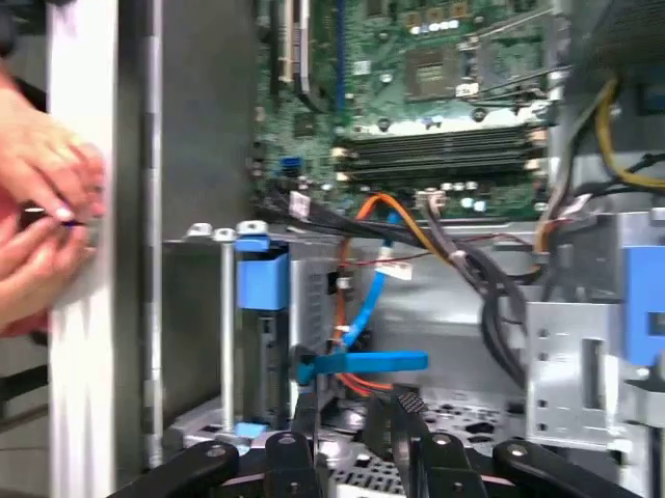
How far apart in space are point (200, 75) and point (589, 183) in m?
0.297

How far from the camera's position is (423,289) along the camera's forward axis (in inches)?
13.78

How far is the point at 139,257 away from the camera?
0.768 feet

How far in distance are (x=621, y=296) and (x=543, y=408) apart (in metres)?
0.056

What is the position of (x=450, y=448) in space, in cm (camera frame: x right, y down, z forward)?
(3.2, 5.2, 10.8)

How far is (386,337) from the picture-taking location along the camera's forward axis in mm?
359

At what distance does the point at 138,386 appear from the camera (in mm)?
233

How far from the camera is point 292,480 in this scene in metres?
0.091

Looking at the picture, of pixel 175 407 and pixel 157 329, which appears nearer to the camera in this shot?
pixel 157 329

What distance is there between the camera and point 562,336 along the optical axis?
0.172m

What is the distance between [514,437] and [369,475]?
121mm

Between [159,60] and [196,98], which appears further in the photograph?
[196,98]

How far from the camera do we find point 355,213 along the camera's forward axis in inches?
13.60

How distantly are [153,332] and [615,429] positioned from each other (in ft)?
0.761

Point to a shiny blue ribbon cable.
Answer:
(365, 312)

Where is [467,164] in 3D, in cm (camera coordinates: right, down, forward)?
(10.4, -6.8, 31.2)

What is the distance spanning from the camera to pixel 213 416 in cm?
27.2

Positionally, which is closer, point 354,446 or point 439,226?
point 354,446
